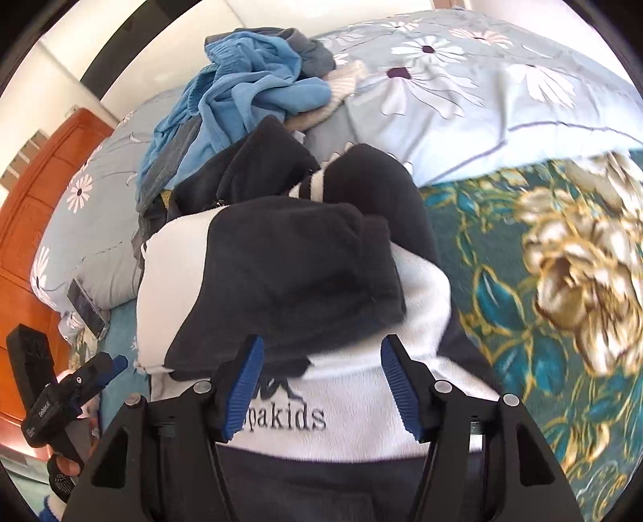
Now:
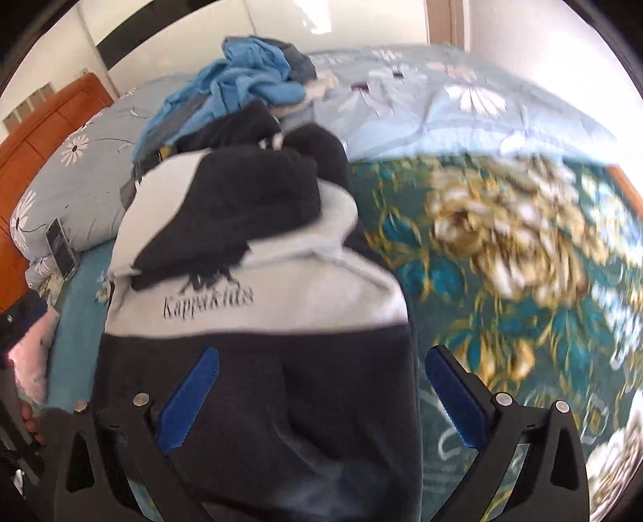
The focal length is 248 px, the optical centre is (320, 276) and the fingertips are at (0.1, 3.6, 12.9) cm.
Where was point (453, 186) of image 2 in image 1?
[548, 219]
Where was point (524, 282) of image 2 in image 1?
[618, 351]
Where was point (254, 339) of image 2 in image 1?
[335, 468]
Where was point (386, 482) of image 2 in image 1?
out of view
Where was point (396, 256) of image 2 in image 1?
[497, 345]
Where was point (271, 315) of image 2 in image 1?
[350, 442]
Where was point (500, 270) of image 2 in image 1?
[599, 340]
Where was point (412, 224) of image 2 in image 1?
[513, 291]
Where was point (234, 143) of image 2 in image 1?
[251, 194]
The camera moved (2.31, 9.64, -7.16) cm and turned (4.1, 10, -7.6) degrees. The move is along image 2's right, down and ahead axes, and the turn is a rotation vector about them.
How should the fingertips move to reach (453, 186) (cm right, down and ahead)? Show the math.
In image 1: (548, 219)
Lens distortion: too large to triangulate
Estimated depth ≈ 26.2 cm
Right of the camera ≈ 16.4 cm
Down from the camera ≈ -11.2 cm
Offset = (right, down, depth) - fingertips = (16.4, -11.2, 26.2) - (0.1, 3.6, 12.9) = (16.3, -14.8, 13.3) cm
If I closed now, would that point be between the fingertips? no
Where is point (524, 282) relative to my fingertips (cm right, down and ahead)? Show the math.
In image 1: (618, 351)
Lens distortion: too large to triangulate
Estimated depth ≈ 18.5 cm
Right of the camera ≈ 20.2 cm
Down from the camera ≈ 0.6 cm
Offset = (right, down, depth) - fingertips = (20.2, 0.6, 18.5) - (0.1, 3.6, 12.9) = (20.1, -3.0, 5.6) cm
If I closed now, would that point be between the fingertips? no
